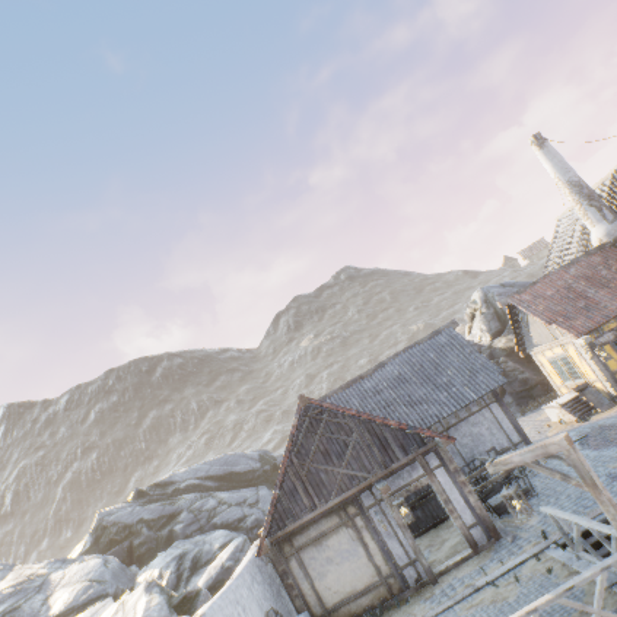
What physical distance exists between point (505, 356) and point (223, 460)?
20.7 metres

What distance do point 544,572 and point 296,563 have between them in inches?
243

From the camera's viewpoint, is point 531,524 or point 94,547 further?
point 94,547

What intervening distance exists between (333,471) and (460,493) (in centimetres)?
360

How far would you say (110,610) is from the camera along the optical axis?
576 inches

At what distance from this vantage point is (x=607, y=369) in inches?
777

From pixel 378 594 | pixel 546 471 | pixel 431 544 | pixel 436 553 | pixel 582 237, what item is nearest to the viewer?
pixel 546 471

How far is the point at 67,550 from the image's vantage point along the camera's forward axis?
7367cm

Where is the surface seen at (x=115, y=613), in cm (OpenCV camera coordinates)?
(-611, 965, 1410)

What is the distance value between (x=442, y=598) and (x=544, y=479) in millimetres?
6200

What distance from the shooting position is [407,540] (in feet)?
41.7

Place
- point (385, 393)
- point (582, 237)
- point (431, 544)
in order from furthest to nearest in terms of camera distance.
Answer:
point (582, 237) > point (385, 393) > point (431, 544)

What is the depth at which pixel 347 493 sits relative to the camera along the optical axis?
42.6ft

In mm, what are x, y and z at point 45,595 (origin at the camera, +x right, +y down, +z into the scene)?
(-11706, 12820, 19692)

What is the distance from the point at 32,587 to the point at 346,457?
58.8 feet

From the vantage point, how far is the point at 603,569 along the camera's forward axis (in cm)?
734

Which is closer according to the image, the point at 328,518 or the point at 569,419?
the point at 328,518

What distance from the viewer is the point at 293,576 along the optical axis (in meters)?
12.7

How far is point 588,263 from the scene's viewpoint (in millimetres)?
22737

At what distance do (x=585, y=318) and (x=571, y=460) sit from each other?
14593 mm

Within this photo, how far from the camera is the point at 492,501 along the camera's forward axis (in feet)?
51.9

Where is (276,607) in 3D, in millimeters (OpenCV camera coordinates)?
(-889, 7931, 12069)

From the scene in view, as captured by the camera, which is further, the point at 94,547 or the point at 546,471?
the point at 94,547
